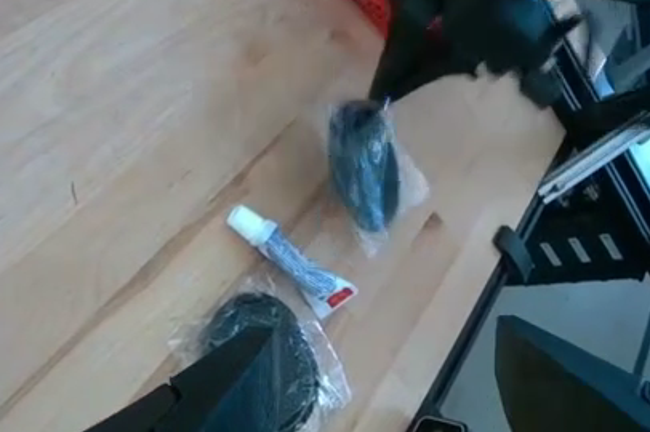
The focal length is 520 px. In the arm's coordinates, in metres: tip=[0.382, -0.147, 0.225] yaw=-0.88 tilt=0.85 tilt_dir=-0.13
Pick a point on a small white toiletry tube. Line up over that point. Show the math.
Small white toiletry tube: pixel (290, 260)
Going straight down, the gripper lands at: (89, 339)
Offset right in the image: about 0.111 m
Offset up in the image: about 0.051 m
Image right, in the arm's axes = (cos(yaw), sin(yaw)) = (cos(-0.88), sin(-0.88)) = (0.637, -0.771)
Image up, in the arm's axes = (-sin(yaw), cos(yaw)) = (0.771, 0.637)
Move = offset right * image right + offset up * image up = 0.111 * (0.637, -0.771) + 0.051 * (0.771, 0.637) = (0.110, -0.053) m
Target = tip + move = (0.382, -0.147) + (0.110, -0.053) = (0.492, -0.200) m
Length of the move = sqrt(0.110^2 + (-0.053)^2) = 0.122 m
Lined up to begin with (within 0.02 m)? 0.122 >= 0.02, so no
